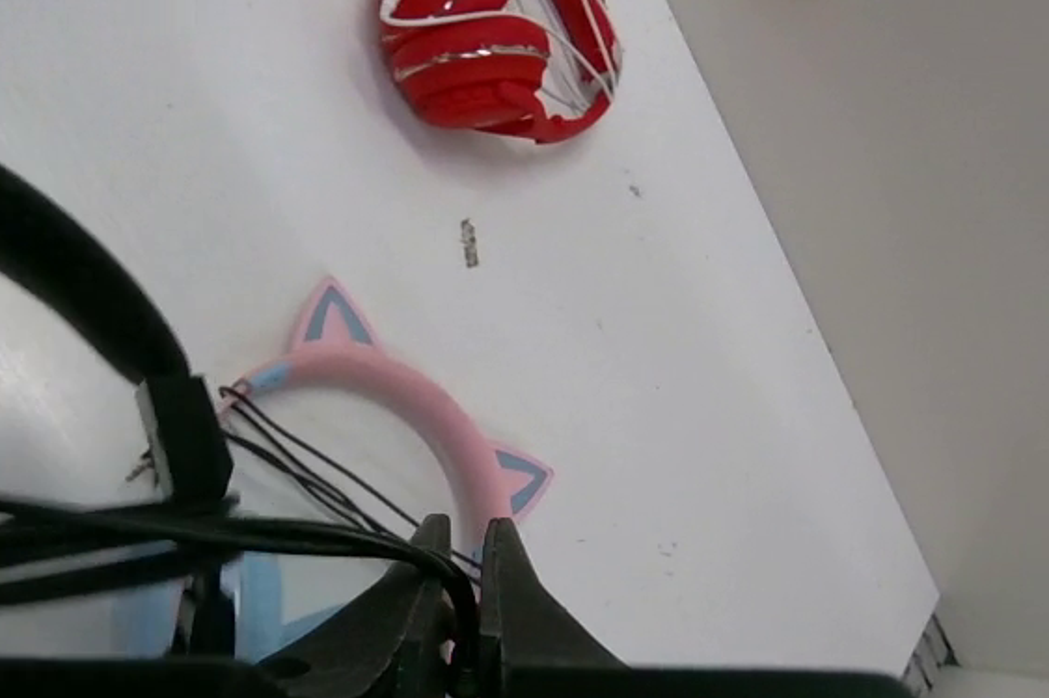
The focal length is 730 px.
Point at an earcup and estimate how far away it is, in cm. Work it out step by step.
Pixel: (455, 69)
Endpoints: (394, 73), (543, 73)
Apparent size = 543 - 394 = 149 px
Real size ~ 8.4 cm
Distance from the camera = focal length * real size / apparent size = 730 * 8.4 / 149 = 41.2 cm
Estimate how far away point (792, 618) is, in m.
0.61
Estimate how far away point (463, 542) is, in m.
0.12
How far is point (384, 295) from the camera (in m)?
0.42
